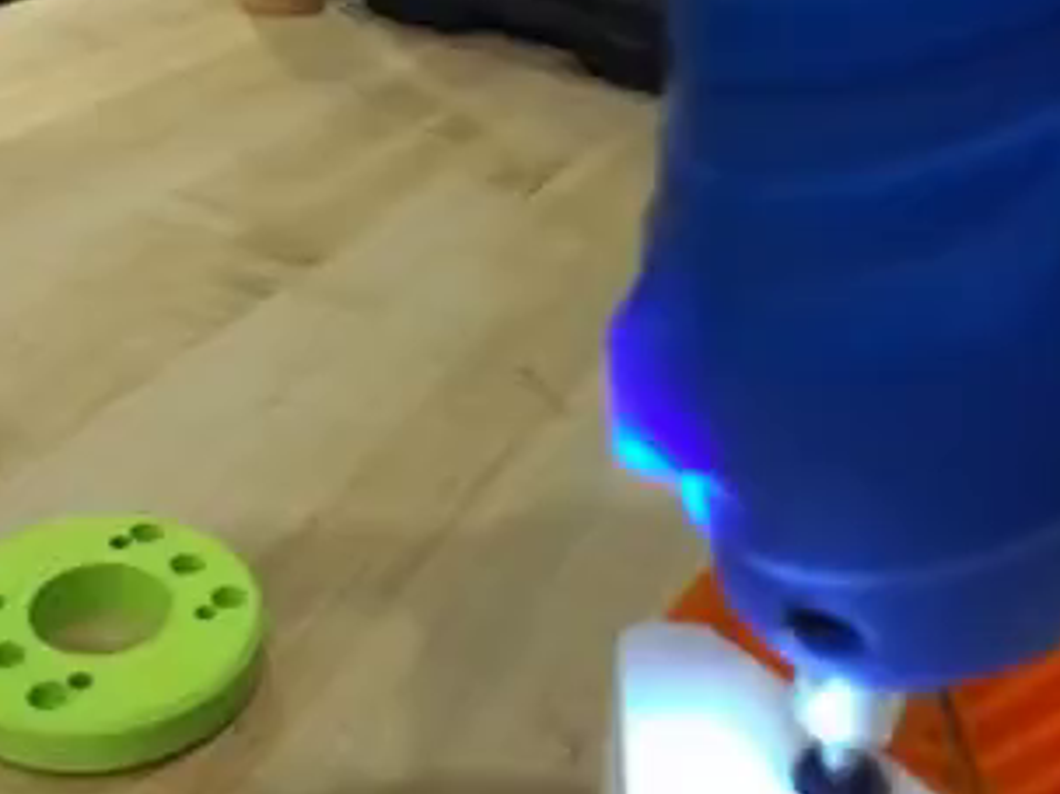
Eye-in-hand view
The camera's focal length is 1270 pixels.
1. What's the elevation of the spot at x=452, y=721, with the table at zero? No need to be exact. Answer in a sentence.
It's 0 cm up.
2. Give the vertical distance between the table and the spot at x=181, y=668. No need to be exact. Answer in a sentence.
It's 2 cm up.
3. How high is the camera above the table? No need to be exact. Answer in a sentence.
The camera is at 28 cm.
